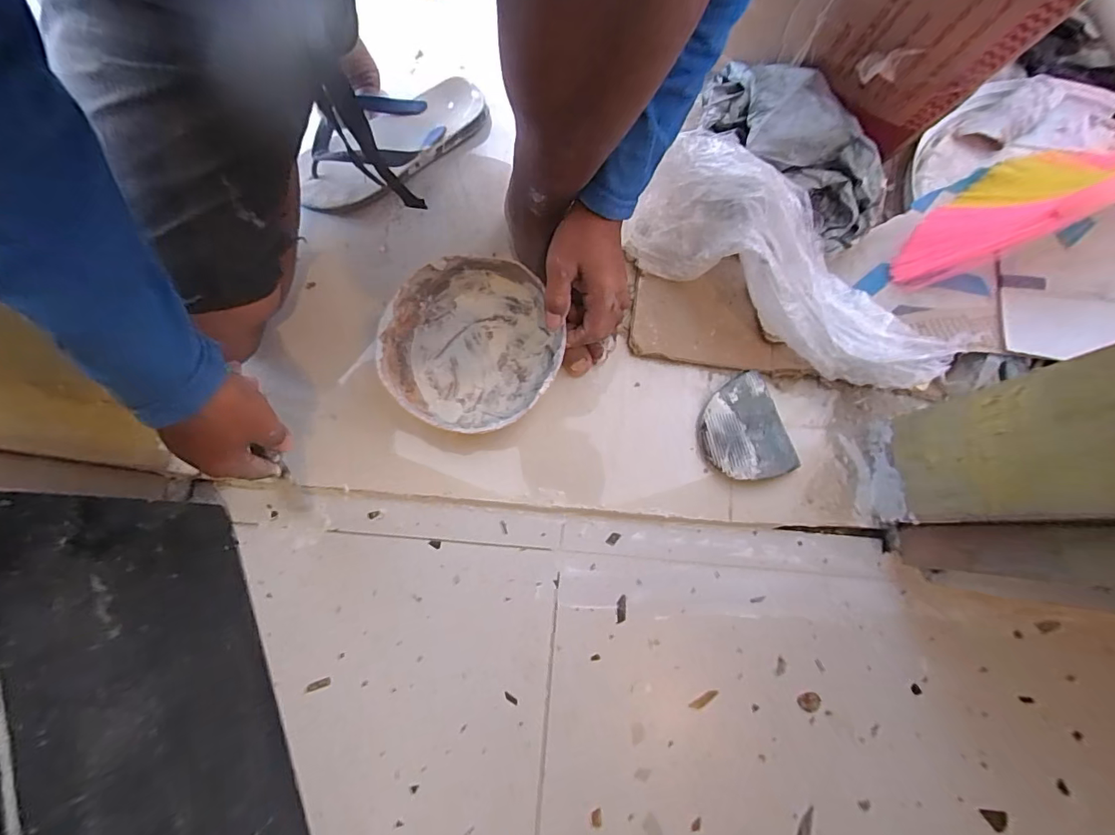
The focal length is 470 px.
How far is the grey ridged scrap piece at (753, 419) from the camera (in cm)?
47.6
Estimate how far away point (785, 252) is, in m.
0.405
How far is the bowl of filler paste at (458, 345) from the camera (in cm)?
47.6
